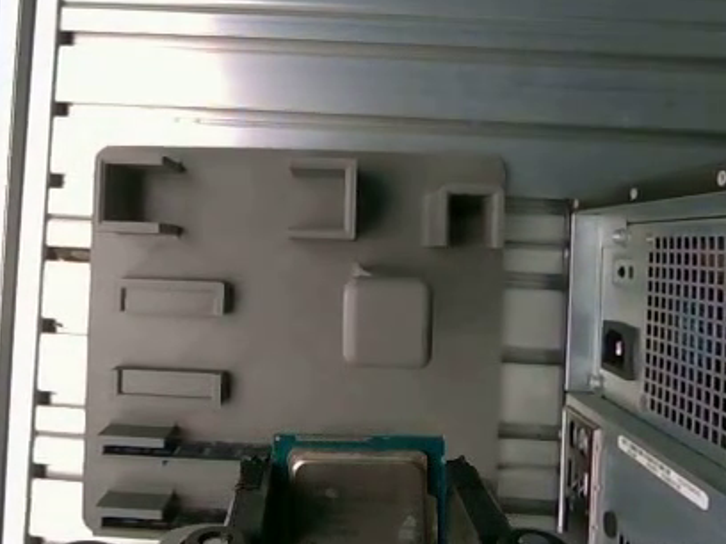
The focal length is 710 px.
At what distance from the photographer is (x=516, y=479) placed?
15.16 inches

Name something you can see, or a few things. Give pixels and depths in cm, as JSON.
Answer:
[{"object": "ribbed metal table", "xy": [449, 0], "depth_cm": 37.6}, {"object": "cpu", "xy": [358, 523], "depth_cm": 15.6}]

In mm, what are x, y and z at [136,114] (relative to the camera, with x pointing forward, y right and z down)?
(375, -125, -87)

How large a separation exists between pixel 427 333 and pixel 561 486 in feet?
0.599

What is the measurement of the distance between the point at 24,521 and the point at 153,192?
195 mm

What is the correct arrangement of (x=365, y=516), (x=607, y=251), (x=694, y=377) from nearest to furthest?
(x=365, y=516) < (x=694, y=377) < (x=607, y=251)

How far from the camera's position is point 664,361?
298mm

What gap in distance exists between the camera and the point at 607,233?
0.359 metres

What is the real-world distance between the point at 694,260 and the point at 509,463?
0.158m

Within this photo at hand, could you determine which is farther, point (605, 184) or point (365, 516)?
point (605, 184)

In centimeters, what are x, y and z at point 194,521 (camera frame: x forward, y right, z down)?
(36.2, -8.6, 12.8)

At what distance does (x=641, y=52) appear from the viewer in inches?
14.94

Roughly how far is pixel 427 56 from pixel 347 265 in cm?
12.1

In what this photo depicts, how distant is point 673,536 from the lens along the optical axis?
0.850 feet

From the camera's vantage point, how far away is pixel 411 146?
1.241 feet

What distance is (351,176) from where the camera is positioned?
0.332 m

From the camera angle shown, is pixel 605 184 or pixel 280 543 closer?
pixel 280 543

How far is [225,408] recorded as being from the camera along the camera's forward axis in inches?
14.73
